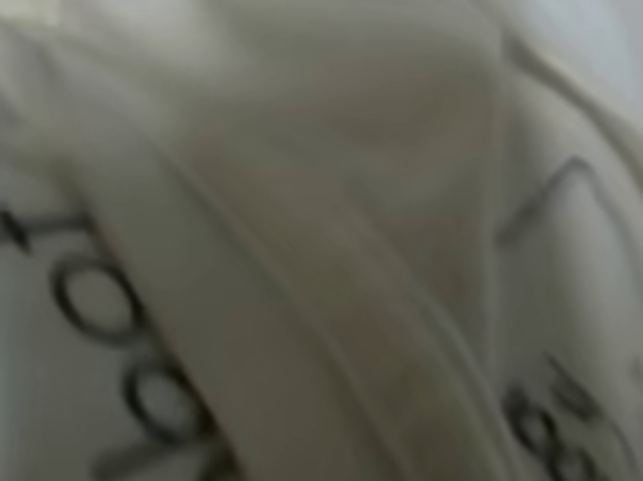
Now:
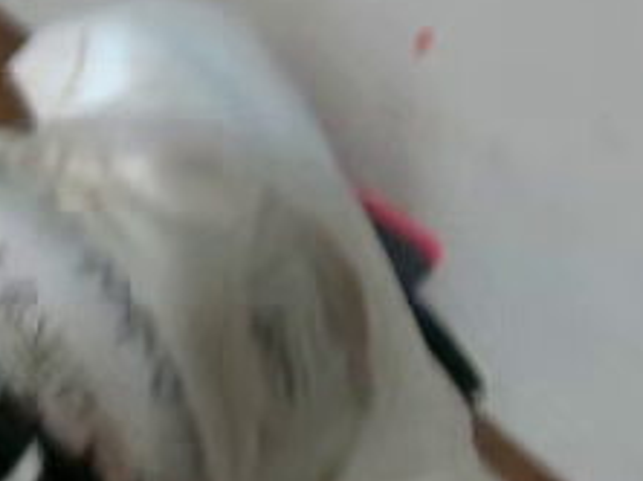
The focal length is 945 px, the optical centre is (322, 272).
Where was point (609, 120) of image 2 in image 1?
out of view
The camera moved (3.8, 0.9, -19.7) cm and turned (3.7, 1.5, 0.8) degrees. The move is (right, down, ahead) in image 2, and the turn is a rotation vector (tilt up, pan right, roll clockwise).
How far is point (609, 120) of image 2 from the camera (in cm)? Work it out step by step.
Same point in image 1: out of view, so can't triangulate
Estimated depth: about 38.6 cm
